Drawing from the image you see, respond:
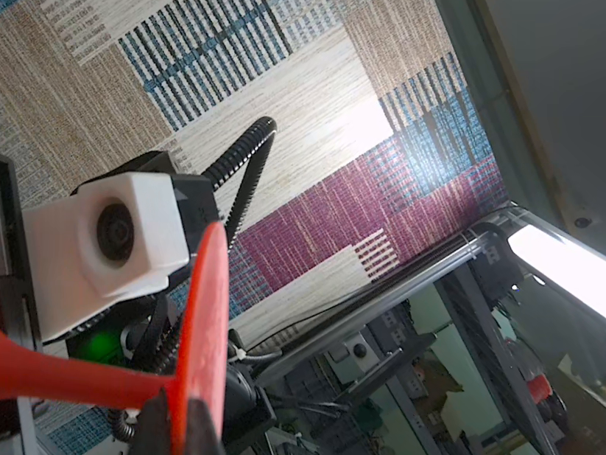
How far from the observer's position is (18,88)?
640mm

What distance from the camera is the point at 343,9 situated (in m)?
0.74

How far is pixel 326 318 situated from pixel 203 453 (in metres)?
0.90

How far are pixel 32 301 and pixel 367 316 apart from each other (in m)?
0.82

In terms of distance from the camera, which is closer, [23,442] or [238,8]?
[23,442]

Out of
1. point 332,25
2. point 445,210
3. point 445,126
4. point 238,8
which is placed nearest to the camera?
point 238,8

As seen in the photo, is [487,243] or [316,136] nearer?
[316,136]

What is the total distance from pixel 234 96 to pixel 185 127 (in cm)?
8.8

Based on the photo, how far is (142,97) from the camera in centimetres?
70.2

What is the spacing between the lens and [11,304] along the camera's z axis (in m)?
0.18

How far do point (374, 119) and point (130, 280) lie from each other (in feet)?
2.35

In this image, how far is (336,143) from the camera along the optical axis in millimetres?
832

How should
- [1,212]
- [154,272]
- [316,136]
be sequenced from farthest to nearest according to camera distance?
[316,136]
[1,212]
[154,272]

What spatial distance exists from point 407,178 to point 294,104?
24.2cm

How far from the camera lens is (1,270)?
0.18 metres

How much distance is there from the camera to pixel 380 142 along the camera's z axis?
856mm

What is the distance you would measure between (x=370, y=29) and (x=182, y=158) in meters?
0.34

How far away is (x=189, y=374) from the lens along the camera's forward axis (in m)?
0.10

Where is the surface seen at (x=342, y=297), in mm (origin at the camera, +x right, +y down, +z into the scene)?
(58, 111, 972)

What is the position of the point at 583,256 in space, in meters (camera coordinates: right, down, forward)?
(0.384, 0.026, 0.848)

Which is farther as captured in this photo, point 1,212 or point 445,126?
point 445,126

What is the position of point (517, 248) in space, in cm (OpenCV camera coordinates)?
(32.7, 2.0, 92.0)

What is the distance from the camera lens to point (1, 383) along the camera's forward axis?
0.366 feet
